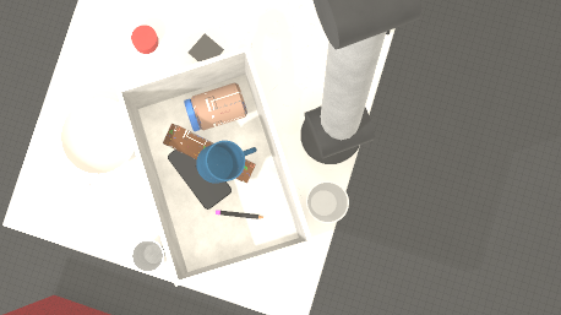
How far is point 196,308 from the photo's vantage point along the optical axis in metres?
2.327

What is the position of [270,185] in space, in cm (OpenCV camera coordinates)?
(-2.3, 5.9, 158.7)

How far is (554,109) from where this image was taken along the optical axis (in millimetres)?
2429

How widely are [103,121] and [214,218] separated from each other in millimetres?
317

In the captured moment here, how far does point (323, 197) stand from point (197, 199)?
0.263 metres

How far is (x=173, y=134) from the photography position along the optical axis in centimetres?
146.0

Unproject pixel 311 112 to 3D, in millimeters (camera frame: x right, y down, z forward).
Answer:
(57, -85, 1428)

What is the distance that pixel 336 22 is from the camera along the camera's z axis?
2.891 feet

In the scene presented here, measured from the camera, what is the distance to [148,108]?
5.213 feet

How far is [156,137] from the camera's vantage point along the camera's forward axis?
1.584m

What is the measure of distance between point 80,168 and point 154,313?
918mm

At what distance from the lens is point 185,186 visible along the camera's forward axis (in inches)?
62.15

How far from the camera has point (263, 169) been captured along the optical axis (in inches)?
62.57
